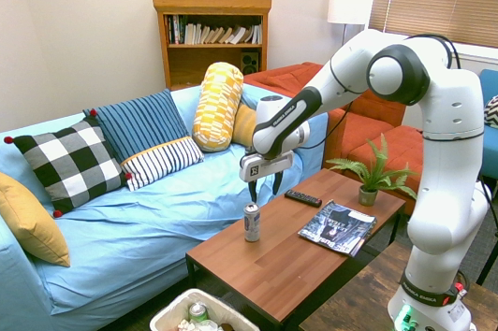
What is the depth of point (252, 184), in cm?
120.1
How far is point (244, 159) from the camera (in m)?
1.126
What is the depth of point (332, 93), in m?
0.846
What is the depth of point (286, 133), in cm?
93.3
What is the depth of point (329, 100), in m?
0.856
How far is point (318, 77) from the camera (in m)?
0.857
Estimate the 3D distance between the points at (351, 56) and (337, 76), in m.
0.052
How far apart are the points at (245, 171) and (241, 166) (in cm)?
2.5
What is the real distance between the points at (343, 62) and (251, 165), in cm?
43.3
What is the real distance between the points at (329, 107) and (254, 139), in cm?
22.8
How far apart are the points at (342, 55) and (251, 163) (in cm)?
43.2
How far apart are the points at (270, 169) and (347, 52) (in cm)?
48.2
